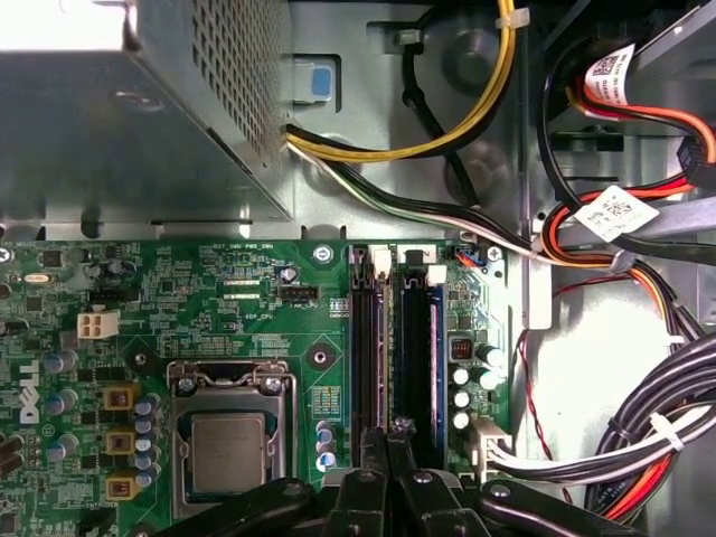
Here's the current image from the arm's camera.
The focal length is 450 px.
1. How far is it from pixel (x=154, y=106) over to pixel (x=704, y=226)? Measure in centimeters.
~11.6 cm
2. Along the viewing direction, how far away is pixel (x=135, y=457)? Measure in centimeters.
~18.2 cm
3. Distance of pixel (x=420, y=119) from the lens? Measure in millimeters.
~199 mm
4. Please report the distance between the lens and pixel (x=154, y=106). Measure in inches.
~2.4 in
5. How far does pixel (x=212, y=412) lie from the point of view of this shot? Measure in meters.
~0.181 m
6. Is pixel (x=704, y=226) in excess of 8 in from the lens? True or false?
false
